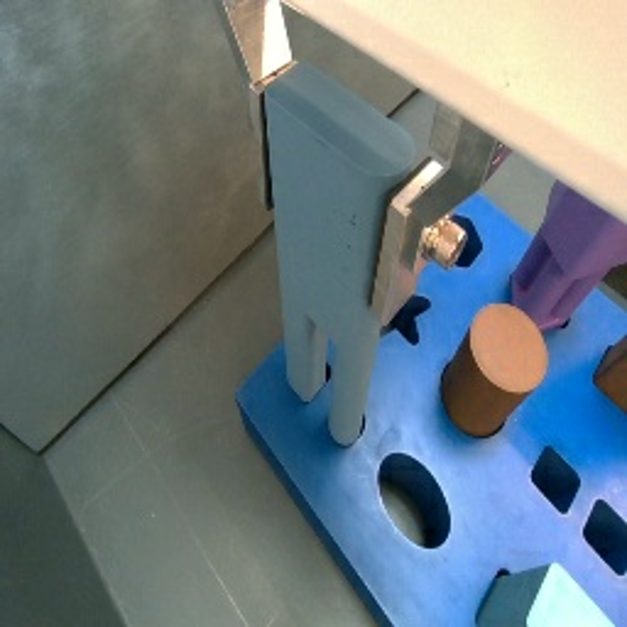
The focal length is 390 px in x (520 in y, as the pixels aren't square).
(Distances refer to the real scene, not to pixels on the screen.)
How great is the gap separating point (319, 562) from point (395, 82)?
369mm

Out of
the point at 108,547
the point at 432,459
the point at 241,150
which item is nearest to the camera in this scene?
the point at 432,459

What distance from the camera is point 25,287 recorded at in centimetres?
26.2

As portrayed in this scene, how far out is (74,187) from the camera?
0.27 metres

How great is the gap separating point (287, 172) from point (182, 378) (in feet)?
0.68

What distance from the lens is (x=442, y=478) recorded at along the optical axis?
22.3cm

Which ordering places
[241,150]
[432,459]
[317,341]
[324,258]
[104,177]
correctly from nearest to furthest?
[324,258]
[317,341]
[432,459]
[104,177]
[241,150]

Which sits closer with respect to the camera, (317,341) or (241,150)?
(317,341)

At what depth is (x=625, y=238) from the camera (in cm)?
19.0

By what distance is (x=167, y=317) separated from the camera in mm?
313

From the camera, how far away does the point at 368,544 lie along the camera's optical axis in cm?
20.8

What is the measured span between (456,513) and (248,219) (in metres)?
0.24

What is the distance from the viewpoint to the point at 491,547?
0.21 metres

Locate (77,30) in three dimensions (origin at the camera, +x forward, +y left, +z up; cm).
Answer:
(26.5, 16.0, 14.9)

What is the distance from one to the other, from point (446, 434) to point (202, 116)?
260 mm

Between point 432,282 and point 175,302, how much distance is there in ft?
0.67

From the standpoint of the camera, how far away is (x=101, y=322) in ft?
0.95

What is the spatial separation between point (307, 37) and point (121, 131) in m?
0.18

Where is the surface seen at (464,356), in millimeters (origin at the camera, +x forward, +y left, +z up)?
(210, -86, -17)

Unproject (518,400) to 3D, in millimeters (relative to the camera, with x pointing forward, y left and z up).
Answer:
(197, -110, -33)

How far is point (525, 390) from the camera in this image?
191mm

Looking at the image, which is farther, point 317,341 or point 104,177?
point 104,177

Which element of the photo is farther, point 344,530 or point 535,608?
point 344,530
